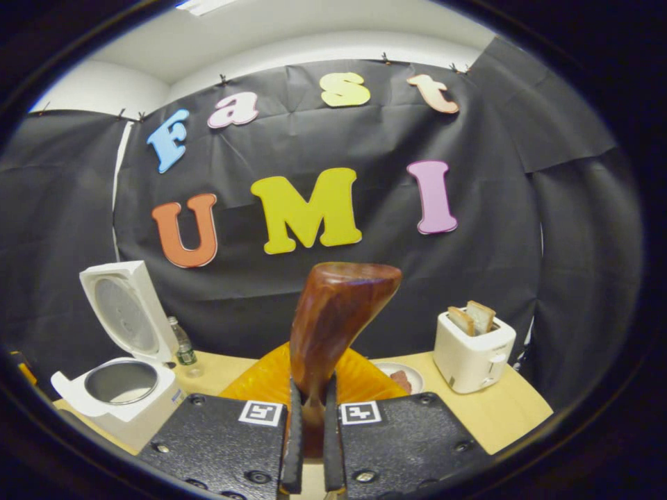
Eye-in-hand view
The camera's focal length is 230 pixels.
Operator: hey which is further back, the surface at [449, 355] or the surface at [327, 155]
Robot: surface at [327, 155]
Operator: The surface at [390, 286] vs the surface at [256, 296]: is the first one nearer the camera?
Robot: yes
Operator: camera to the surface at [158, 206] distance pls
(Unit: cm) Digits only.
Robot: 69.8
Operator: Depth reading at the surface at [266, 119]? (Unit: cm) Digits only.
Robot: 70.7
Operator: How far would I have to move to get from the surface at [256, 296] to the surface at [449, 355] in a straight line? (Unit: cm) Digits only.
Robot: 66.9
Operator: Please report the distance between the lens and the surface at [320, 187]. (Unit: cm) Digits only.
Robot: 74.0
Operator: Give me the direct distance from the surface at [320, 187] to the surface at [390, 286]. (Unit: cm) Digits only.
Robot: 71.7
